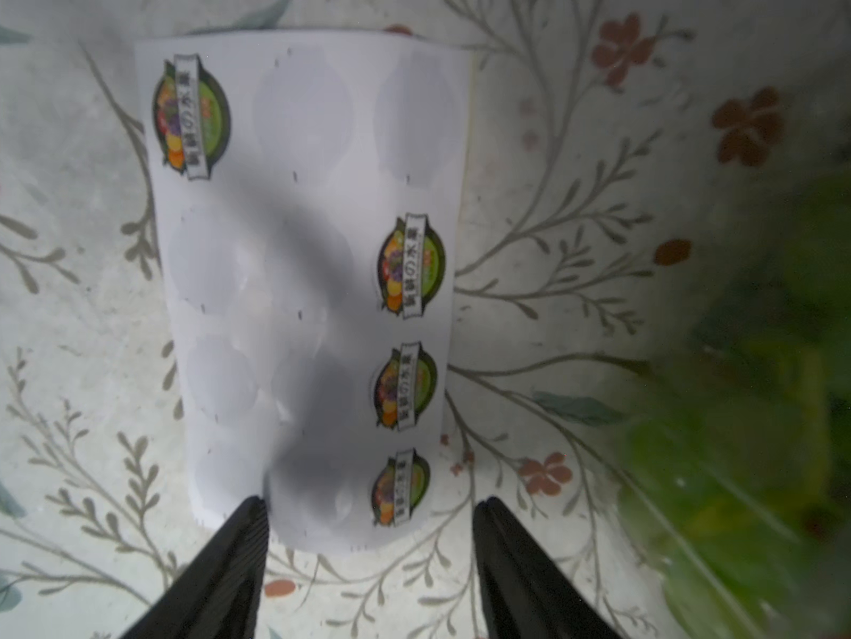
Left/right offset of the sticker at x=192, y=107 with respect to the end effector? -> To line the gripper up with the sticker at x=192, y=107, it needs to move 3.9 centimeters left.
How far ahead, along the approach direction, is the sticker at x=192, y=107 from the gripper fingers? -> Projected onto the approach axis, the distance from the fingertips to the sticker at x=192, y=107 comes to 2.2 centimeters.
